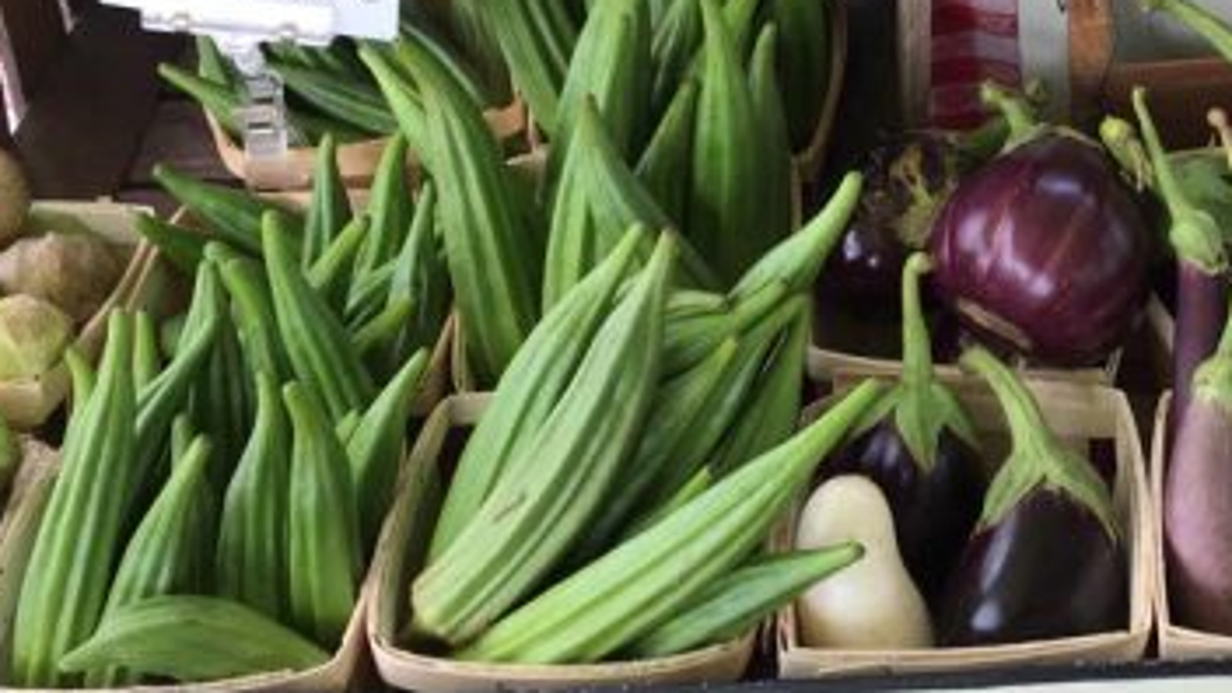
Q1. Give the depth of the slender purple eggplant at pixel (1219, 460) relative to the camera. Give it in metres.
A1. 1.21 m.

